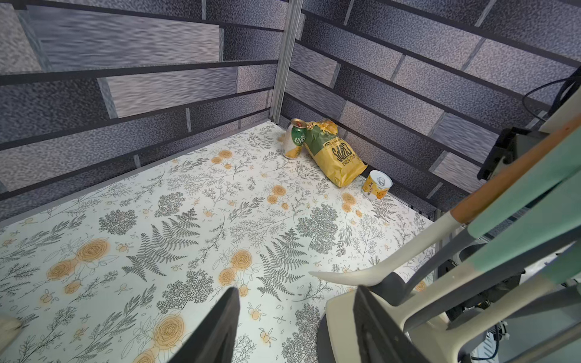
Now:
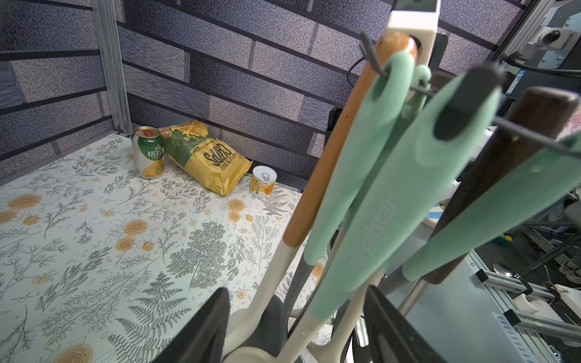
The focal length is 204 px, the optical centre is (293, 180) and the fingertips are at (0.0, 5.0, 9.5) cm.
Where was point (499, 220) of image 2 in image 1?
out of view
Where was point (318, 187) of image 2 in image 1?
[507, 179]
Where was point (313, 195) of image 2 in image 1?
[498, 184]
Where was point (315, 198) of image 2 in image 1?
[500, 187]
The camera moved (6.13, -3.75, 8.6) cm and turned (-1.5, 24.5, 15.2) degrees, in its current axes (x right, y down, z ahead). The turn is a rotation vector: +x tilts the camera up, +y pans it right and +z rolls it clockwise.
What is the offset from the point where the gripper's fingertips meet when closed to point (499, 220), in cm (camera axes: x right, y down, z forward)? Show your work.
Same point in image 1: out of view, so can't triangulate
Depth by eye ≈ 8.8 cm
Right of the camera = (x - centre x) * depth / focal length = (499 - 293) * 8.8 / 204 = 8.9 cm
Down from the camera = (y - centre y) * depth / focal length = (220 - 180) * 8.8 / 204 = 1.7 cm
From the fingertips = (right, down, depth) - fingertips = (8.9, 1.7, 8.8) - (0.0, 5.0, 9.5) = (8.9, -3.3, -0.7) cm
Would closing now pinch that exact spot? no
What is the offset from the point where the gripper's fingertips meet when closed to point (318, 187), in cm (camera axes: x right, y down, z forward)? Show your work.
Same point in image 1: (507, 179)
Lens distortion: small
With the camera's turn undone = (507, 179) rotated by (1.5, -24.5, -15.2) degrees = (370, 142)
Disparity in x = 370 - 318 = 52 px
Pixels from centre = 370 - 293 = 77 px
Depth = (focal length * move right - pixels from centre * move ahead) / disparity = (204 * 6.13 - 77 * 8.6) / 52 = (1250.52 - 662.2) / 52 = 588.32 / 52 = 11.3 cm
Right of the camera = (x - centre x) * depth / focal length = (318 - 293) * 11.3 / 204 = 1.4 cm
Down from the camera = (y - centre y) * depth / focal length = (187 - 180) * 11.3 / 204 = 0.4 cm
From the fingertips = (right, down, depth) - fingertips = (1.4, 0.4, 11.3) - (0.0, 5.0, 9.5) = (1.4, -4.6, 1.8) cm
Would closing now pinch that exact spot? no
